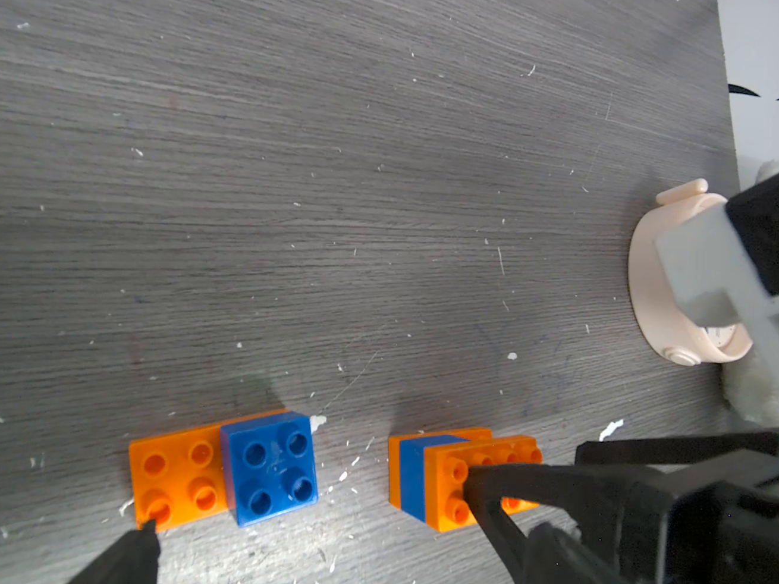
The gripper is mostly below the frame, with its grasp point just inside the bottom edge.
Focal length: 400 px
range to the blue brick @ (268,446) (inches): 5.7
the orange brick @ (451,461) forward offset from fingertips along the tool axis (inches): 2.5
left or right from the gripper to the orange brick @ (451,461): right
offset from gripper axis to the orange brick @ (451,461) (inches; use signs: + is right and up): (1.9, -1.3)
